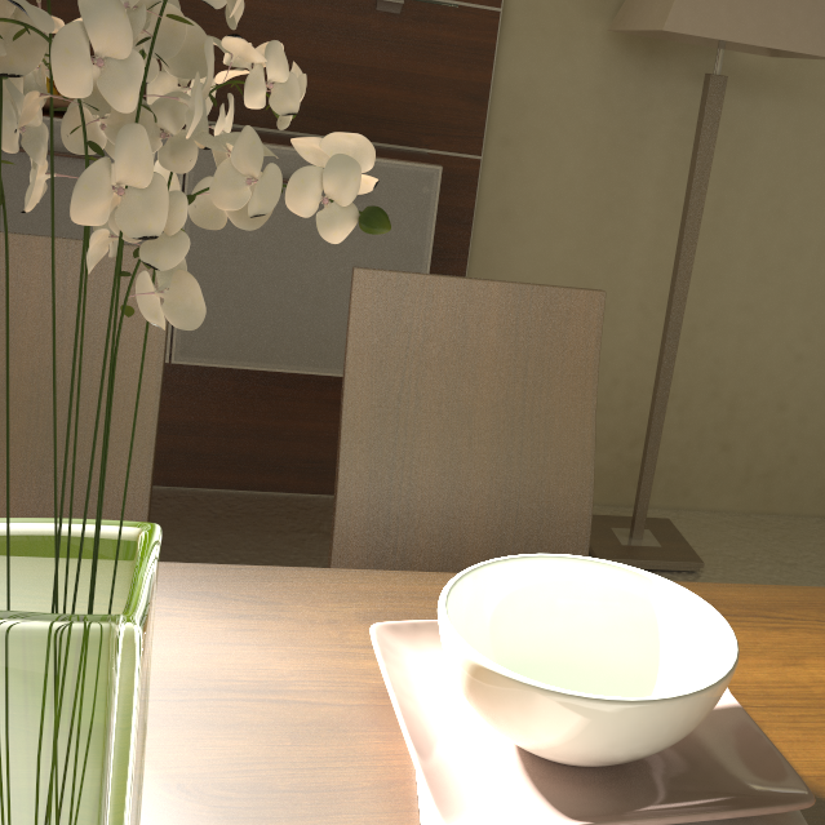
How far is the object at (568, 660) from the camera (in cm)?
89.2
